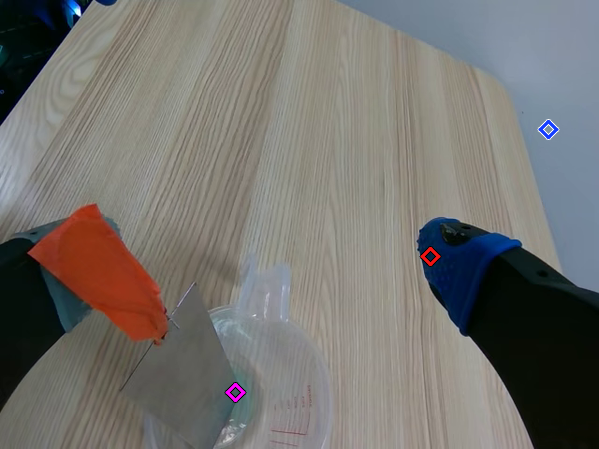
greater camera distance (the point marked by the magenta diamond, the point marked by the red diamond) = The point marked by the magenta diamond
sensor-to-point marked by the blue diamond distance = 0.618 m
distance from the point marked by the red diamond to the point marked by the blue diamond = 0.659 m
